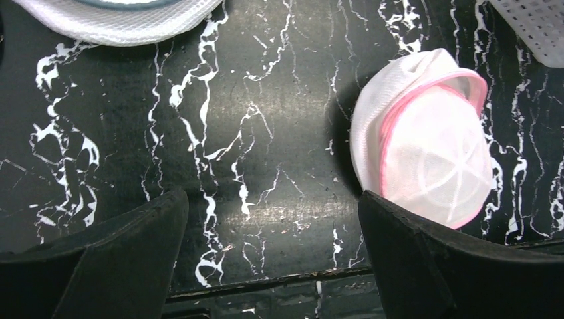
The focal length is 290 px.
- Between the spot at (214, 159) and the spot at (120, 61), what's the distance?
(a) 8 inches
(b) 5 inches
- b
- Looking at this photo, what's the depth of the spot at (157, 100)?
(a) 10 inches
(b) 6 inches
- a
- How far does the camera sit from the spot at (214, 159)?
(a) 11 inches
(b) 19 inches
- a
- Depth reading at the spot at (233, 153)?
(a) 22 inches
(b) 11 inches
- b
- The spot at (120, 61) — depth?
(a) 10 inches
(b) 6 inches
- a
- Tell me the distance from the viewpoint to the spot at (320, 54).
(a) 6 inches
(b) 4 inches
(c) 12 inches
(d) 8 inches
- c
